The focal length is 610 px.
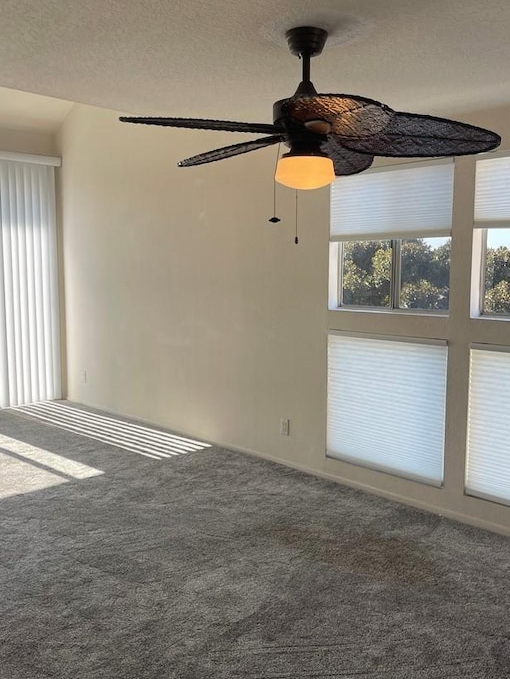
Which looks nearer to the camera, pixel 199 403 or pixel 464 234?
pixel 464 234

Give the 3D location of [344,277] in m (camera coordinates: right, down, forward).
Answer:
(0.62, -0.43, 4.21)

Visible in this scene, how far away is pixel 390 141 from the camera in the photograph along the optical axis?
211 cm

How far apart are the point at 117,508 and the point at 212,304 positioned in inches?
73.8

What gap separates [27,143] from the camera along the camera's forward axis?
642cm

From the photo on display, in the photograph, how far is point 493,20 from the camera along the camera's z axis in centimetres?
217

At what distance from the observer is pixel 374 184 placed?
12.8 ft

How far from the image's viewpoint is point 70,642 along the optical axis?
2.42 metres

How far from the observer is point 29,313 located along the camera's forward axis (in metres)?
6.48

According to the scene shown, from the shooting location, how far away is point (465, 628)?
2.49 metres

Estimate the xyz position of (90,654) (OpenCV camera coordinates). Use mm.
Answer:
(-627, 1202, 2345)

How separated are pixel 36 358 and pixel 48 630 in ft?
14.7

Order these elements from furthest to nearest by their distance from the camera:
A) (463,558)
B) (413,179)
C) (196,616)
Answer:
(413,179)
(463,558)
(196,616)

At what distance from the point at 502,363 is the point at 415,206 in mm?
1082

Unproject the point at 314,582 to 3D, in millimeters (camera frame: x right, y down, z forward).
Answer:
(281, 1145, 2864)

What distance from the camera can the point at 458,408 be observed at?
3.57 metres

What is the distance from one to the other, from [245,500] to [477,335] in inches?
69.0

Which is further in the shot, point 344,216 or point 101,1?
point 344,216

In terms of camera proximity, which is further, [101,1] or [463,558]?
[463,558]

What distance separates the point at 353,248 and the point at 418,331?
0.78m

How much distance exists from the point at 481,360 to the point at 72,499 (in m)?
2.68

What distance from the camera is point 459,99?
3268 mm

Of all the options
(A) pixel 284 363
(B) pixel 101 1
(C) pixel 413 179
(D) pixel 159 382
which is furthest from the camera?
(D) pixel 159 382
